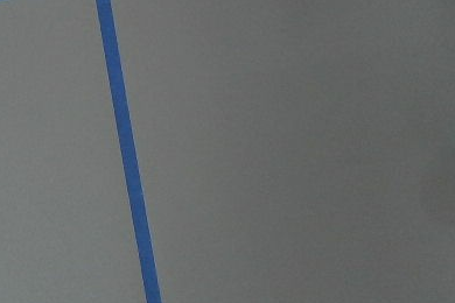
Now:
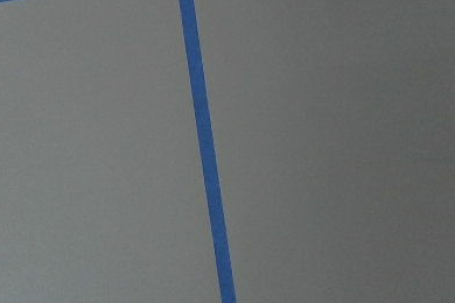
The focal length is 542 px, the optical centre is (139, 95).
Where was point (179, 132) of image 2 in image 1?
[101, 141]
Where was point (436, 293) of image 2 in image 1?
[354, 289]
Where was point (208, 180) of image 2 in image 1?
[131, 188]
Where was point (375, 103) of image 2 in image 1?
[289, 107]
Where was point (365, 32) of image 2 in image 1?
[278, 38]
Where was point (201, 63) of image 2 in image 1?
[121, 72]
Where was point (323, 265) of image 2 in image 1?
[246, 267]
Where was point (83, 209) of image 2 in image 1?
[5, 223]
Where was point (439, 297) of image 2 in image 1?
[356, 293]
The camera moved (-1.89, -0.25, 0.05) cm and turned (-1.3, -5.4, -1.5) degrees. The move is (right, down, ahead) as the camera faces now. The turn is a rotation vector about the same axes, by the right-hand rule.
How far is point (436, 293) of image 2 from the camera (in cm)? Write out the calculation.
Match in image 1: (354, 289)
Lens distortion: small
With the camera's turn undone = (354, 289) rotated by (1.3, 5.4, 1.5) degrees = (408, 290)
Parallax in x = 408 - 436 = -28 px
Pixels from centre = 408 - 139 = 269 px
Depth = (focal length * move right - pixels from centre * move ahead) / parallax = (542 * (-1.89) - 269 * 0.05) / (-28) = (-1024.38 - 13.45) / (-28) = -1037.83 / (-28) = 37.1 cm
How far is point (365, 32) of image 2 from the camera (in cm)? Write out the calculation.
Match in image 1: (278, 38)
Lens distortion: small
With the camera's turn undone = (278, 38) rotated by (1.3, 5.4, 1.5) degrees = (336, 28)
Parallax in x = 336 - 365 = -29 px
Pixels from centre = 336 - 139 = 197 px
Depth = (focal length * move right - pixels from centre * move ahead) / parallax = (542 * (-1.89) - 197 * 0.05) / (-29) = (-1024.38 - 9.85) / (-29) = -1034.23 / (-29) = 35.7 cm
